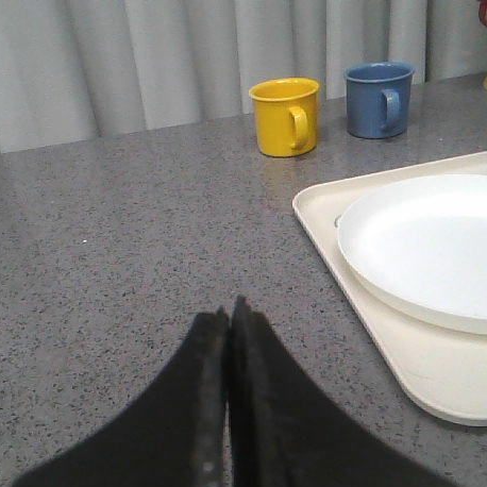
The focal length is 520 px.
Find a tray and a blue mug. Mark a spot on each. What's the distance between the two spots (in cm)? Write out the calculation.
Tray: at (471, 380), depth ≈ 28.1 cm
Blue mug: at (379, 85), depth ≈ 56.0 cm
Gap across the image ≈ 23.7 cm
Depth gap = 56.0 − 28.1 = 27.9 cm
Distance = √(gap across the image² + depth gap²) = √(23.7² + 27.9²) = 36.6 cm
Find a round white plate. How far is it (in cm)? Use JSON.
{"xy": [462, 252], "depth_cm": 38.1}
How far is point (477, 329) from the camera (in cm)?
30.1
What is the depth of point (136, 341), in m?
0.34
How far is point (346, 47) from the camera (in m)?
0.71
